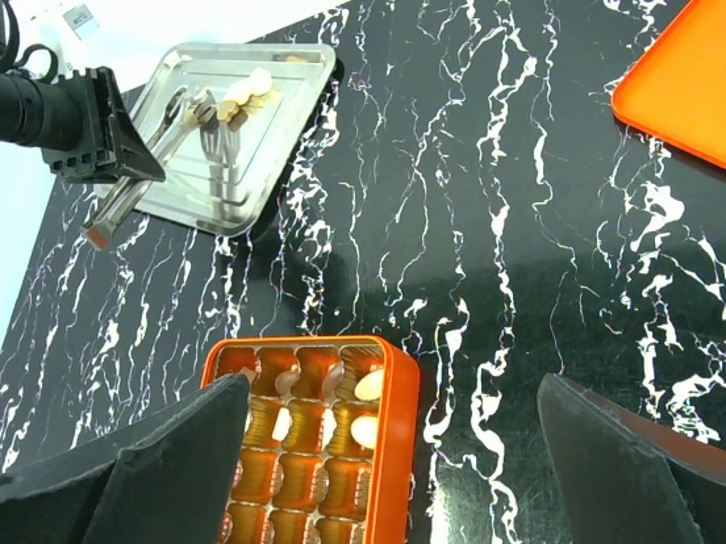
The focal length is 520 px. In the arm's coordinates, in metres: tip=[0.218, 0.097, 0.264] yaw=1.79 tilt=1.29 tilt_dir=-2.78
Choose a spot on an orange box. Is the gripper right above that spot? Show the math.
Orange box: pixel (317, 506)
Spot straight below the gripper: (555, 470)
Gap right in the picture ≈ -0.179 m
Gap up in the picture ≈ -0.021 m
Picture right, in the arm's axes = (cos(yaw), sin(yaw)) = (cos(1.79), sin(1.79)) = (-0.217, 0.976)
Picture up, in the arm's axes = (-sin(yaw), cos(yaw)) = (-0.976, -0.217)
Move = gap right × picture right + gap up × picture up = -0.179 × (-0.217, 0.976) + (-0.021) × (-0.976, -0.217) = (0.059, -0.170) m
Target = tip + move = (0.218, 0.097) + (0.059, -0.170) = (0.277, -0.073) m
Distance to move = √(0.059² + (-0.170)²) = 0.180 m
Lined up (within 0.02 m)? 0.180 ≥ 0.02, so no
